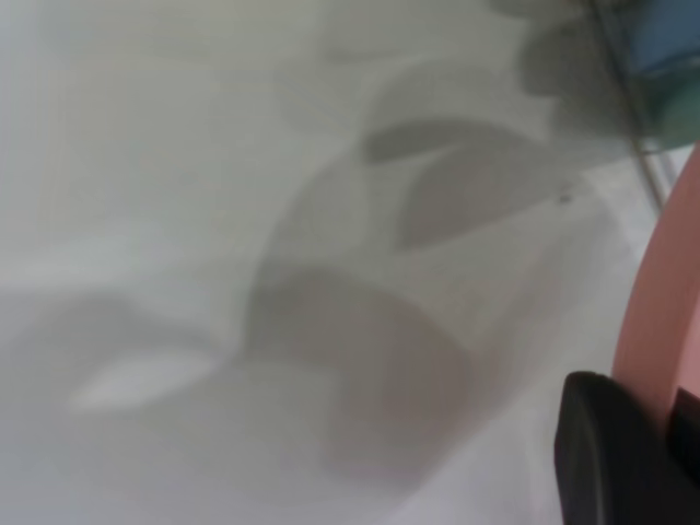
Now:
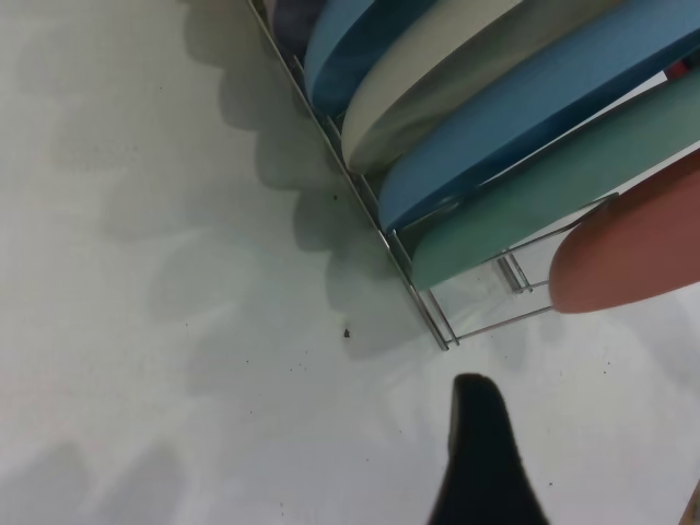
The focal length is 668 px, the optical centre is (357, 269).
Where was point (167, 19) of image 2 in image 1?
out of view
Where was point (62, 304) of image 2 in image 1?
[260, 153]
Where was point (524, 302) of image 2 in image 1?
out of view
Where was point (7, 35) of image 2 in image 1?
out of view
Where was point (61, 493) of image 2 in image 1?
[262, 360]
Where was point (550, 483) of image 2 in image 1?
out of view
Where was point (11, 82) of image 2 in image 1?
out of view
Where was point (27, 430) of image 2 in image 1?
[228, 289]
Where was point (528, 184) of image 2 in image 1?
out of view
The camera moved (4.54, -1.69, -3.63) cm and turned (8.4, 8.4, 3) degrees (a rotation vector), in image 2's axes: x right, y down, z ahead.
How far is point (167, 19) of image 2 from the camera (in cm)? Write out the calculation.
Match in image 1: out of view, so can't triangulate
Estimated depth: about 31.9 cm
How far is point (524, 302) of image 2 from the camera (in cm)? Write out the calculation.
Match in image 1: out of view, so can't triangulate
Estimated depth: about 41.7 cm
